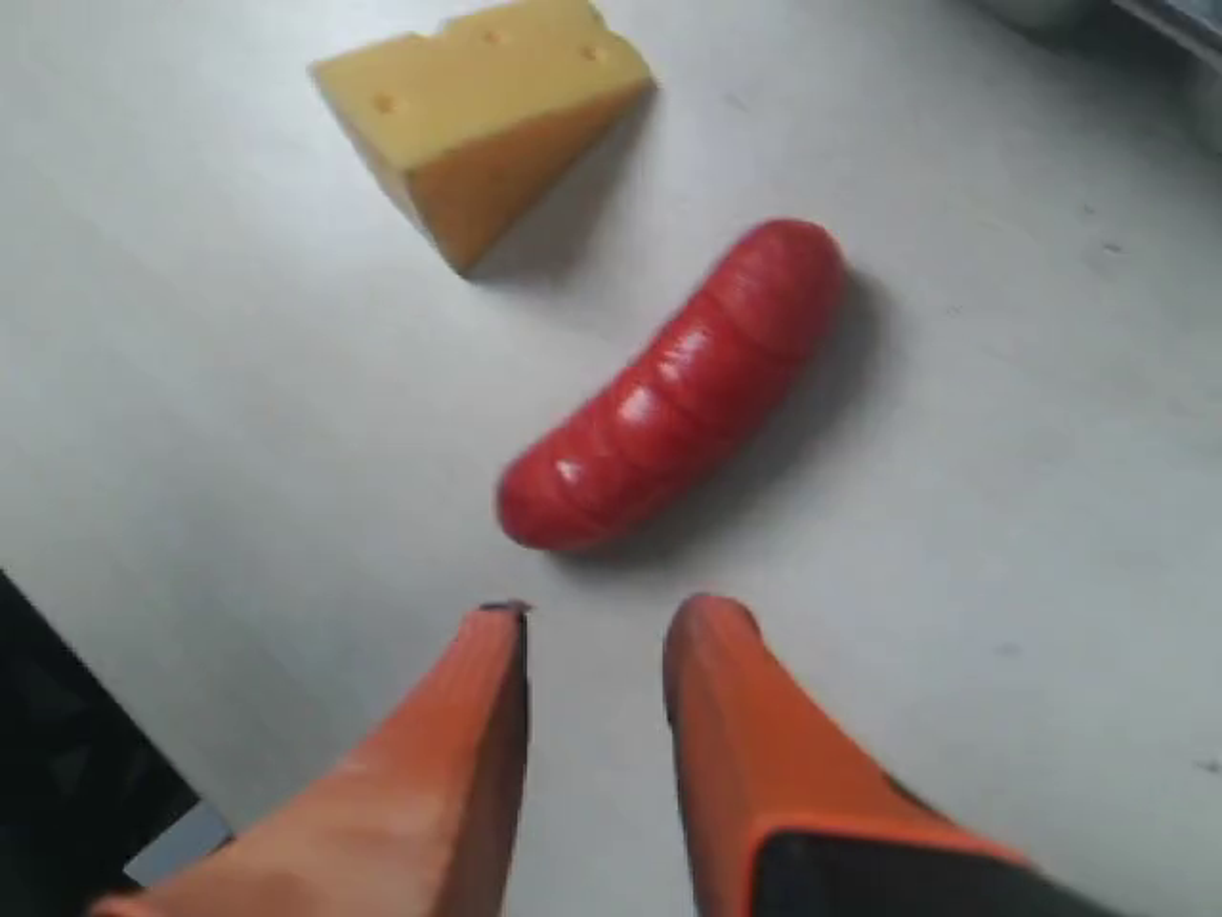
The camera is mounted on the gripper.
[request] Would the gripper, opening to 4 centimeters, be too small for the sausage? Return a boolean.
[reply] False
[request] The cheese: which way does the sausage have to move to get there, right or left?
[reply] Left.
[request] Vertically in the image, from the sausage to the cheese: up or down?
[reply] Up.
